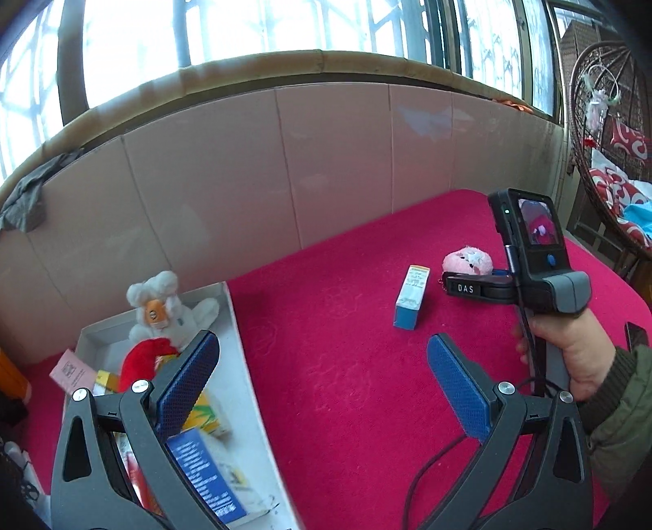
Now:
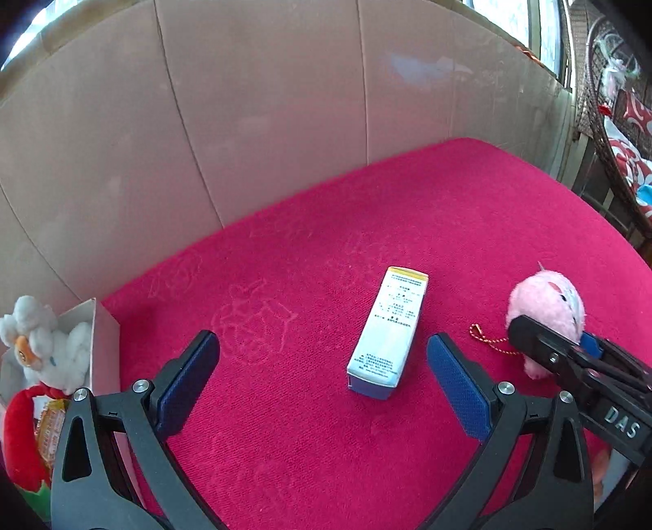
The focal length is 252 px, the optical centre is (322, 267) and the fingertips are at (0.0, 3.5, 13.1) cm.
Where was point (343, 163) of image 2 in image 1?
[377, 211]
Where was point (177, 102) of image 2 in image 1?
[284, 154]
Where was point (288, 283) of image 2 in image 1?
[354, 279]
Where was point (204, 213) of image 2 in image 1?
[292, 238]
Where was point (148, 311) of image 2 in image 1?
[260, 295]
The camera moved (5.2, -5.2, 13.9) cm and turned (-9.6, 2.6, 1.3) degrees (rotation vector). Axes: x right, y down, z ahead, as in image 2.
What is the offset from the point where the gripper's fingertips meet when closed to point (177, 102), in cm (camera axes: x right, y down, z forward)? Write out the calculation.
Same point in image 1: (284, 154)
Lens distortion: too large to triangulate
Estimated depth: about 14.5 cm
Right of the camera: about -11.7 cm
Down from the camera: about -13.3 cm
Offset = (right, down, depth) - fingertips = (-11.7, -13.3, 14.5) - (0.0, 3.5, 13.1) = (-11.7, -16.8, 1.4) cm
Would the fingertips close on that exact spot? no
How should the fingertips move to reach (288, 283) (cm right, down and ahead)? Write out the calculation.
Same point in image 1: (354, 279)
Lens distortion: small
Without the rotation = (354, 279) rotated by (9.6, -2.6, -1.3) degrees = (342, 236)
Disparity in x = 342 - 288 = 54 px
Pixels from centre = 342 - 322 = 20 px
Depth = (focal length * move right - pixels from centre * move ahead) / disparity = (252 * 5.2 - 20 * 13.9) / 54 = (1310.4 - 278) / 54 = 1032.4 / 54 = 19.1 cm
Right of the camera = (x - centre x) * depth / focal length = (288 - 322) * 19.1 / 252 = -2.6 cm
Down from the camera = (y - centre y) * depth / focal length = (283 - 267) * 19.1 / 252 = 1.2 cm
Offset = (right, down, depth) - fingertips = (-2.6, 1.2, 19.1) - (0.0, 3.5, 13.1) = (-2.6, -2.3, 6.0) cm
Would the fingertips close on that exact spot? no
